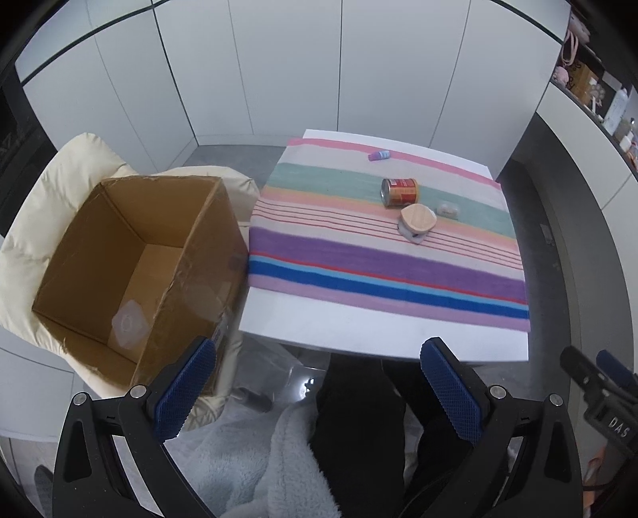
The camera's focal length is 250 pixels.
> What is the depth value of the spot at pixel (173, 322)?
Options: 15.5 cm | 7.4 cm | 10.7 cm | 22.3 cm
22.3 cm
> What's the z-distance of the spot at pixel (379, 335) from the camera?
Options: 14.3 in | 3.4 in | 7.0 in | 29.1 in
14.3 in
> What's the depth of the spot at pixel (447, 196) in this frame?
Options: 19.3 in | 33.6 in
19.3 in
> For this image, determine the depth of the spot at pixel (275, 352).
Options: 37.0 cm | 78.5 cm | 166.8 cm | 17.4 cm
78.5 cm
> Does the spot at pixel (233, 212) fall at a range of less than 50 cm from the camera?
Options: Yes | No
Yes
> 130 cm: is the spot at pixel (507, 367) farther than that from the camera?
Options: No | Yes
No
